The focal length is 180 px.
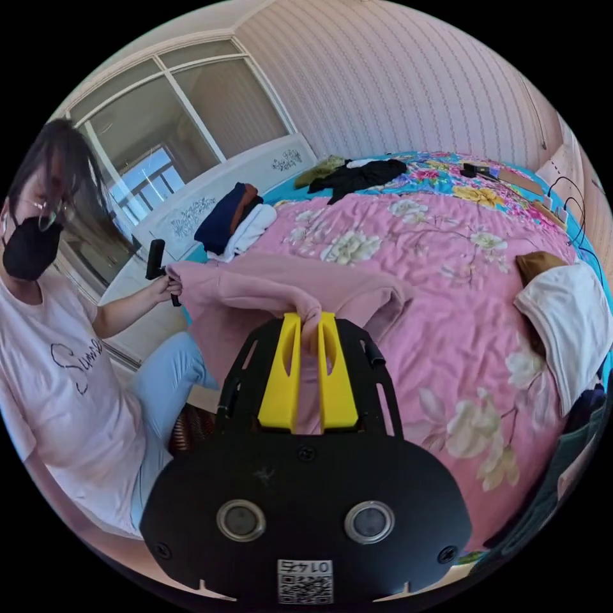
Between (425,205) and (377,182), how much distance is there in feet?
1.32

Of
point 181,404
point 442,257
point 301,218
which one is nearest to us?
point 442,257

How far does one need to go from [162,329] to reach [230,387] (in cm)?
180.2

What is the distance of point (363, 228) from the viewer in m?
0.47

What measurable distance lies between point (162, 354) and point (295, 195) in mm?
1153

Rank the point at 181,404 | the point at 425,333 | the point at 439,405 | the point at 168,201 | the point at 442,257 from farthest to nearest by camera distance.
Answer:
the point at 168,201, the point at 181,404, the point at 442,257, the point at 425,333, the point at 439,405

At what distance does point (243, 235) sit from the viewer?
0.71m

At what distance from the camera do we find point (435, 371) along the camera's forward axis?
199 mm

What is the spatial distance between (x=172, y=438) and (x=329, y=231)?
80.2 centimetres

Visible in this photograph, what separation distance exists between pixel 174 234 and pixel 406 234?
1.45 metres

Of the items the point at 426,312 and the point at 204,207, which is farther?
the point at 204,207

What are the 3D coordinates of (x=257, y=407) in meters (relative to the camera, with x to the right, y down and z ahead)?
(-0.019, 0.036, 0.062)

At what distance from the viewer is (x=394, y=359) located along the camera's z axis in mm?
233

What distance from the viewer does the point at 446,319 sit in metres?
0.23

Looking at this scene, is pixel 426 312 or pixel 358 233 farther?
pixel 358 233

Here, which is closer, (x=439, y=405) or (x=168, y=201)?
(x=439, y=405)

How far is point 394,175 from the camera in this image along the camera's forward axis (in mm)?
682

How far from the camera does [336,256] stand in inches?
17.92

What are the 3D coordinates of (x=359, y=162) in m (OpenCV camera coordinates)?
(0.357, -1.054, 0.955)

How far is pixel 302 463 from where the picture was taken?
4.1 cm

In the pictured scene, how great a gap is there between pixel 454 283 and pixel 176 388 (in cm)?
74.7

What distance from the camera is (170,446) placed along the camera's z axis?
0.34m

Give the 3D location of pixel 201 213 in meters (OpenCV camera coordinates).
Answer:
(-0.816, -0.770, 1.109)
